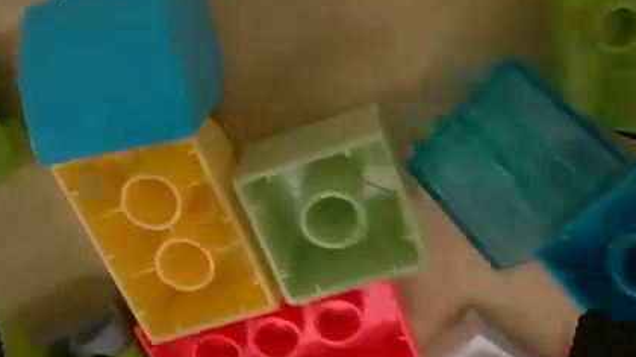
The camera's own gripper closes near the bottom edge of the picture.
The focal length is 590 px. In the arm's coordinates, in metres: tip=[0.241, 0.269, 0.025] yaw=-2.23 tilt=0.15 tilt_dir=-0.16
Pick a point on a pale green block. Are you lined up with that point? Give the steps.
Pale green block: at (333, 209)
Where the gripper would land: (299, 237)
Error right in the picture ≈ 0.007 m
Error up in the picture ≈ 0.006 m
Picture right, in the arm's axes = (cos(yaw), sin(yaw)) = (cos(-2.23), sin(-2.23)) = (-0.612, -0.790)
Picture up, in the arm's axes = (-sin(yaw), cos(yaw)) = (0.790, -0.612)
Move = error right × picture right + error up × picture up = 0.007 × (-0.612, -0.790) + 0.006 × (0.790, -0.612) = (0.000, -0.009) m
Target = tip + move = (0.241, 0.269) + (0.000, -0.009) = (0.241, 0.260) m
Distance to move = √(0.000² + (-0.009)²) = 0.009 m
Lined up (within 0.02 m)? 0.009 < 0.02, so yes
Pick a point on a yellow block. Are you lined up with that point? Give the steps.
Yellow block: at (153, 226)
Where the gripper would land: (299, 237)
Error right in the picture ≈ -0.032 m
Error up in the picture ≈ 0.003 m
Picture right, in the arm's axes = (cos(yaw), sin(yaw)) = (cos(-2.23), sin(-2.23)) = (-0.612, -0.790)
Picture up, in the arm's axes = (-sin(yaw), cos(yaw)) = (0.790, -0.612)
Move = error right × picture right + error up × picture up = -0.032 × (-0.612, -0.790) + 0.003 × (0.790, -0.612) = (0.022, 0.023) m
Target = tip + move = (0.241, 0.269) + (0.022, 0.023) = (0.263, 0.292) m
Distance to move = √(0.022² + 0.023²) = 0.032 m
Lined up (within 0.02 m)? 0.032 ≥ 0.02, so no
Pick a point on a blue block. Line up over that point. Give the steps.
Blue block: at (114, 67)
Where the gripper would land: (299, 237)
Error right in the picture ≈ -0.034 m
Error up in the picture ≈ 0.039 m
Picture right, in the arm's axes = (cos(yaw), sin(yaw)) = (cos(-2.23), sin(-2.23)) = (-0.612, -0.790)
Picture up, in the arm's axes = (-sin(yaw), cos(yaw)) = (0.790, -0.612)
Move = error right × picture right + error up × picture up = -0.034 × (-0.612, -0.790) + 0.039 × (0.790, -0.612) = (0.052, 0.003) m
Target = tip + move = (0.241, 0.269) + (0.052, 0.003) = (0.293, 0.272) m
Distance to move = √(0.052² + 0.003²) = 0.052 m
Lined up before the move (within 0.02 m)? 0.052 ≥ 0.02, so no
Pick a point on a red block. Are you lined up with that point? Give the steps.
Red block: at (280, 345)
Where the gripper would land: (299, 237)
Error right in the picture ≈ -0.006 m
Error up in the picture ≈ -0.038 m
Picture right, in the arm's axes = (cos(yaw), sin(yaw)) = (cos(-2.23), sin(-2.23)) = (-0.612, -0.790)
Picture up, in the arm's axes = (-sin(yaw), cos(yaw)) = (0.790, -0.612)
Move = error right × picture right + error up × picture up = -0.006 × (-0.612, -0.790) + (-0.038) × (0.790, -0.612) = (-0.026, 0.028) m
Target = tip + move = (0.241, 0.269) + (-0.026, 0.028) = (0.215, 0.297) m
Distance to move = √((-0.026)² + 0.028²) = 0.038 m
Lined up (within 0.02 m)? 0.038 ≥ 0.02, so no
